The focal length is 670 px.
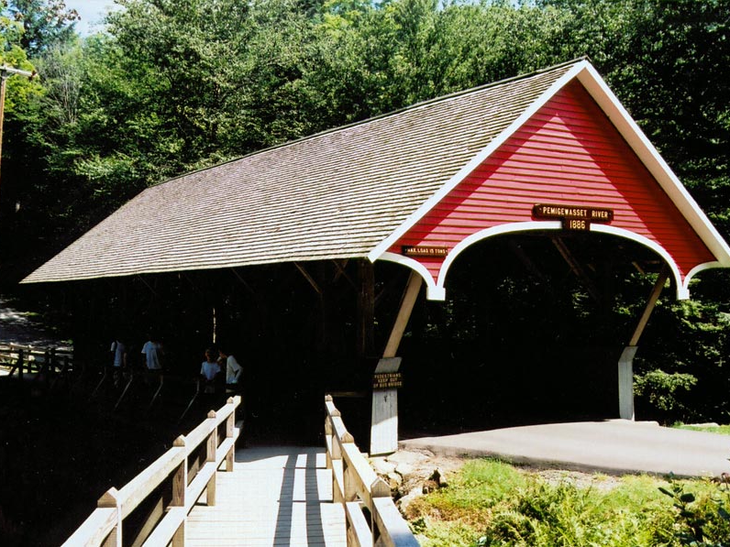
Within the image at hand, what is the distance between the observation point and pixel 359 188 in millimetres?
11798

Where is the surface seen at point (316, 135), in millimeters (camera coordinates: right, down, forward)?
(-1345, -3873, 18715)

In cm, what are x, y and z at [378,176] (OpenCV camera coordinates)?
(24, -172, 1181)

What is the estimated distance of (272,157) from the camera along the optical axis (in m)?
19.5

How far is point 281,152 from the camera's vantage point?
1946cm

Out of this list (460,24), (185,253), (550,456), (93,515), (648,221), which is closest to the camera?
(93,515)

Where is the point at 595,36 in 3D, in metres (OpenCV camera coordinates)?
(8.27, -8.51, 23.90)

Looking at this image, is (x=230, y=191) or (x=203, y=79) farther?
(x=203, y=79)

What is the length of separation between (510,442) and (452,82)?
21.9m

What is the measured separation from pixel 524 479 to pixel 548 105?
20.0ft

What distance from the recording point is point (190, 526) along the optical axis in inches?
244

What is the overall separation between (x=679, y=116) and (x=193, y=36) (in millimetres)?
24068

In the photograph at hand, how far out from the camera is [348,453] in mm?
5251

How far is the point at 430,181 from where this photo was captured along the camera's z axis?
33.2 ft

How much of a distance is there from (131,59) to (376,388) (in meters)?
34.3

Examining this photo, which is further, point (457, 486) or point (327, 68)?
point (327, 68)

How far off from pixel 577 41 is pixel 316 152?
42.1 ft

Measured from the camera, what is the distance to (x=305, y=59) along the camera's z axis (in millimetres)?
36215

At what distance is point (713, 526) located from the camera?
5.62 metres

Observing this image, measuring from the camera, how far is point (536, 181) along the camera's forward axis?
1096 cm

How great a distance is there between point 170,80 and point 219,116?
11.6 feet

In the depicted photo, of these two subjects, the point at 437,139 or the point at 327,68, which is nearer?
the point at 437,139

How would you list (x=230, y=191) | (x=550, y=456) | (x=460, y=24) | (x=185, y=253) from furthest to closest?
(x=460, y=24) → (x=230, y=191) → (x=185, y=253) → (x=550, y=456)
